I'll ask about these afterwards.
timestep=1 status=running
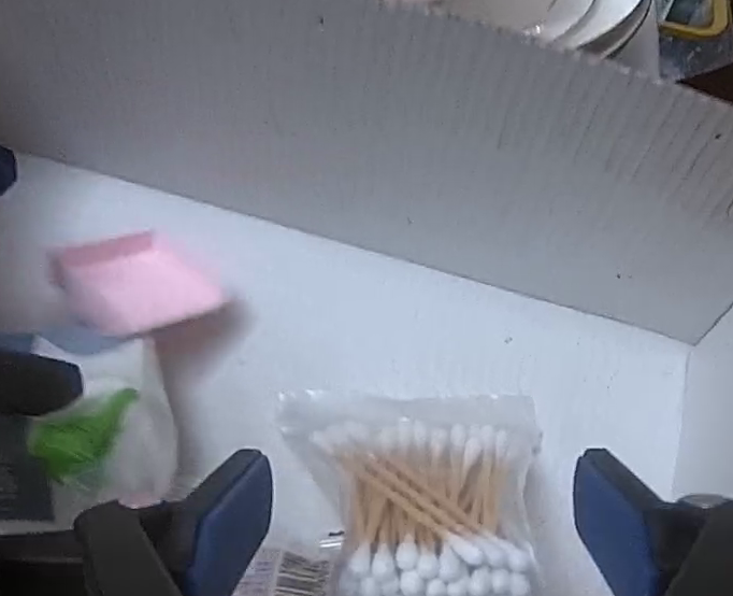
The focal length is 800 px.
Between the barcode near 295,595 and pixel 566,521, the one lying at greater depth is pixel 566,521.
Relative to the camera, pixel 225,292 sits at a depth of 10.1 in.
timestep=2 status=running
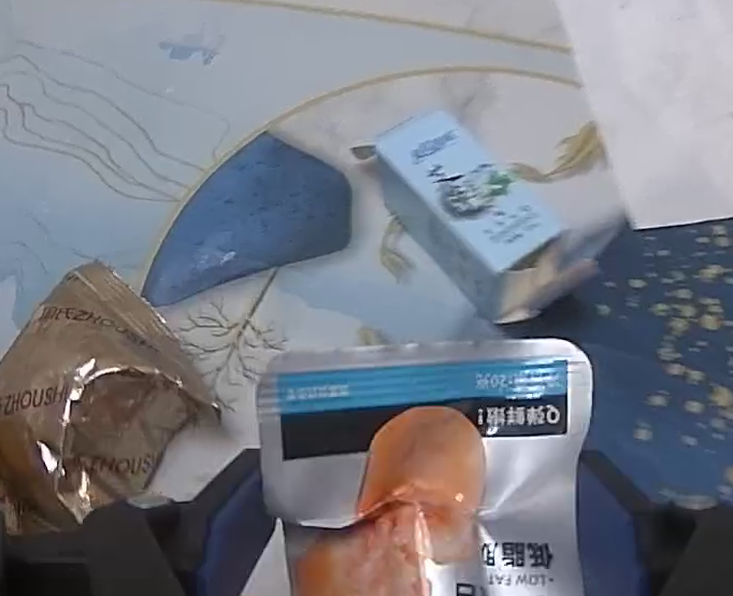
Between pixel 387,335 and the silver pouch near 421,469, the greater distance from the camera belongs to pixel 387,335.
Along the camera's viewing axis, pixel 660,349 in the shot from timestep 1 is 10.5 in out.
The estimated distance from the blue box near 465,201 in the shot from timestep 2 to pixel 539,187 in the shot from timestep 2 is 2.2 in.
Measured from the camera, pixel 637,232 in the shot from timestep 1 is 9.0 in away.
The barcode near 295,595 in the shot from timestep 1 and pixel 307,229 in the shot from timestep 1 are 5.3 in apart.
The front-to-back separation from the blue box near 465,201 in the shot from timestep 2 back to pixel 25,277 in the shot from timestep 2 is 1.8 in.
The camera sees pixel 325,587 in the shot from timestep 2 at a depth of 5.3 in.
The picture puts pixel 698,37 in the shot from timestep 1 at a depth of 43.4 in.
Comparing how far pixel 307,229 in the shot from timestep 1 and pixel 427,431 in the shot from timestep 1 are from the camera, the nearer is pixel 427,431 in the shot from timestep 1.
